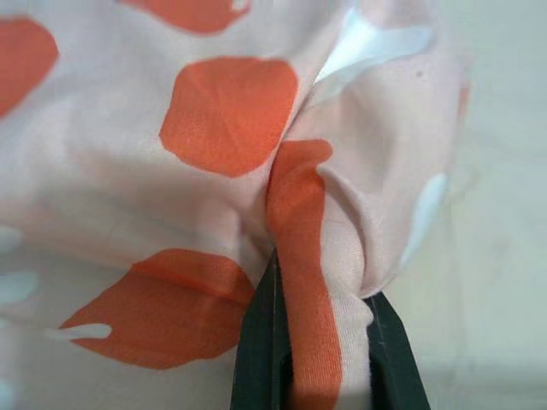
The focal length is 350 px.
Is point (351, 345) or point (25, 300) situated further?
point (25, 300)

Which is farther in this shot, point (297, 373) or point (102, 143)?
point (102, 143)

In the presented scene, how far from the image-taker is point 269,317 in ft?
0.230

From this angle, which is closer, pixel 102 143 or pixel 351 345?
pixel 351 345

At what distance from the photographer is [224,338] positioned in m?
0.092

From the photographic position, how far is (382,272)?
0.246ft

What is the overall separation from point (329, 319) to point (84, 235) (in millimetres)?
69

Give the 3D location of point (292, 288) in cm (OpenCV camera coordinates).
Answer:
(0.4, 1.7, 6.9)

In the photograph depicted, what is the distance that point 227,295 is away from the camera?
9.3 centimetres

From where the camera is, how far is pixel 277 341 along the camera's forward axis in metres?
0.066

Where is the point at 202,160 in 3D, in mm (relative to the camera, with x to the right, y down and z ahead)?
(-18, -10, 87)

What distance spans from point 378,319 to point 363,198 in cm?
2.6

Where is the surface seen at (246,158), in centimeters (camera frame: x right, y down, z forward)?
(-0.7, -1.1, 8.7)

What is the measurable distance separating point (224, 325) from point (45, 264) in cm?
5.1

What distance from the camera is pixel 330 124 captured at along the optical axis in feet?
0.320

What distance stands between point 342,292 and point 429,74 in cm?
6.4

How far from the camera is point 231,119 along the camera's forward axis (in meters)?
0.088

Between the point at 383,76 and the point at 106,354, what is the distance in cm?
9.8

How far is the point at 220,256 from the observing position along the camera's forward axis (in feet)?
0.309

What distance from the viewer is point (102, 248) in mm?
91

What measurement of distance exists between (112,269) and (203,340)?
0.030 metres
